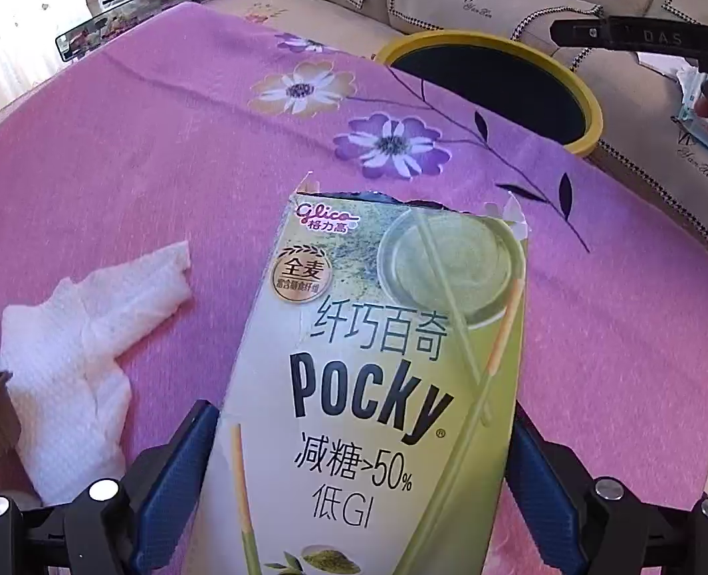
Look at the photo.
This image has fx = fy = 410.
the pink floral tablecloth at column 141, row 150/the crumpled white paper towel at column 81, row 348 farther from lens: The pink floral tablecloth
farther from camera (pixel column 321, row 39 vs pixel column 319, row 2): Pixel column 319, row 2
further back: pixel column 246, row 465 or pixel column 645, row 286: Pixel column 645, row 286
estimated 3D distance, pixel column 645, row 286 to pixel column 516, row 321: 13.0 centimeters
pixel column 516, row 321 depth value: 10.5 centimeters
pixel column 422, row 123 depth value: 23.8 centimeters
